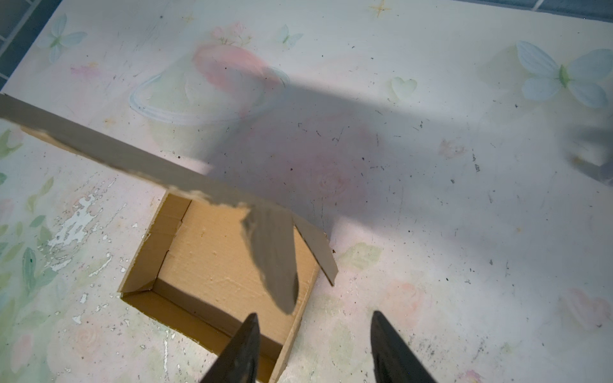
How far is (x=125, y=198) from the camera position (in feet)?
1.055

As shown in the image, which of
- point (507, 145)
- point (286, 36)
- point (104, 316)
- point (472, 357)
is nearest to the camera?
point (472, 357)

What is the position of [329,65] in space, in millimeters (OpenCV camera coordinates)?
(27, -189, 324)

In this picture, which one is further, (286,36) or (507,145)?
(286,36)

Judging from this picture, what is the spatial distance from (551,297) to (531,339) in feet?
0.152

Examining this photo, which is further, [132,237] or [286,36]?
[286,36]

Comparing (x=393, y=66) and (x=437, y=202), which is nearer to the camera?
(x=437, y=202)

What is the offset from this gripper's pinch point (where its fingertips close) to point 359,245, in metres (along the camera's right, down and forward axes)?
(0.058, 0.000, 0.164)

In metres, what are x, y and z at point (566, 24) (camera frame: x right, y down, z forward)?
(0.336, -0.220, 0.286)

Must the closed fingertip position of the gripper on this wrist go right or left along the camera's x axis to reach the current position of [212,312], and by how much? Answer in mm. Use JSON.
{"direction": "left", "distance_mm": 121}

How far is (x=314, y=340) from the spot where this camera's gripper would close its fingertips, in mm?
176

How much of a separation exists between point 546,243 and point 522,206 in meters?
0.042

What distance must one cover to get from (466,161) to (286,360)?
0.296 metres

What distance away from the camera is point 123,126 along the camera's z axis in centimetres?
35.4

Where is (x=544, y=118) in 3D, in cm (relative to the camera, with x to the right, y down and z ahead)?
(28.3, -9.4, 26.2)

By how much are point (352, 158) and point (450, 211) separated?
130 mm

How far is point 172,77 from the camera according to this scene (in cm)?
36.3

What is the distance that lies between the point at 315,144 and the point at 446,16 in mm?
262

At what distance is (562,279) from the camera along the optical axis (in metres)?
0.223

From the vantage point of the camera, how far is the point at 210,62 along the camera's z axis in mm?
359

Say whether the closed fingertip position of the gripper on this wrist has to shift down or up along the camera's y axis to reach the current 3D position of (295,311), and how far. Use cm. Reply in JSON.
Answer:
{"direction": "down", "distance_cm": 7.0}

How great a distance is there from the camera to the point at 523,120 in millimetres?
265

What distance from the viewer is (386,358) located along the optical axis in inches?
2.80

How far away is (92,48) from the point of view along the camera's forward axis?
0.410m

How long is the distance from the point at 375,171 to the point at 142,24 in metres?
0.502

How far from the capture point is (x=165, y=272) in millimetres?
284

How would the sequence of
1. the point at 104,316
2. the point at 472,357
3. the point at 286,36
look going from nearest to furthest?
the point at 472,357
the point at 104,316
the point at 286,36
